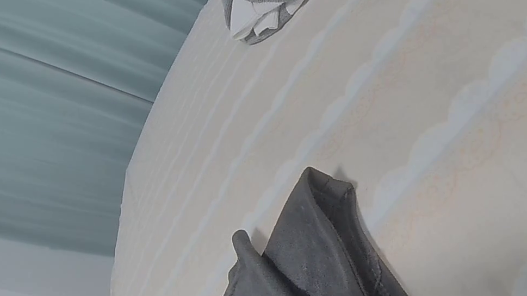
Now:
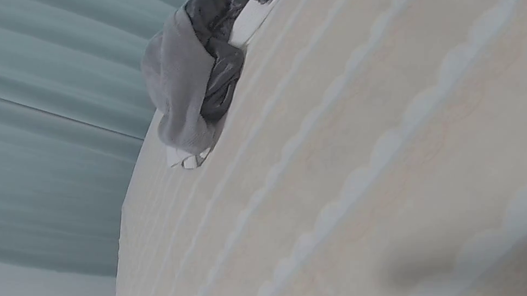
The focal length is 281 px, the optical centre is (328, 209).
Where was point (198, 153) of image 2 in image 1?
[285, 7]
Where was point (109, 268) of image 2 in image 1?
[107, 245]
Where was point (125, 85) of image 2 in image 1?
[141, 40]
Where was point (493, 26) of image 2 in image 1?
out of view
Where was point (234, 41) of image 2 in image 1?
out of view
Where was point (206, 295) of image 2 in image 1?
[322, 142]
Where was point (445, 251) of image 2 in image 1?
out of view
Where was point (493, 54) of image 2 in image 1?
out of view
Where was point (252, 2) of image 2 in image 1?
out of view
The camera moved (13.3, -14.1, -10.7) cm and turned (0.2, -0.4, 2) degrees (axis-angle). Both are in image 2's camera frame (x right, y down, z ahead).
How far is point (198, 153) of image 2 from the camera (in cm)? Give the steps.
Same point in image 1: (285, 7)
Lens distortion: too large to triangulate
Estimated depth ≈ 36.6 cm
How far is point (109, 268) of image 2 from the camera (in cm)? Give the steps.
Same point in image 1: (107, 245)
Lens distortion: too large to triangulate
Estimated depth ≈ 216.9 cm
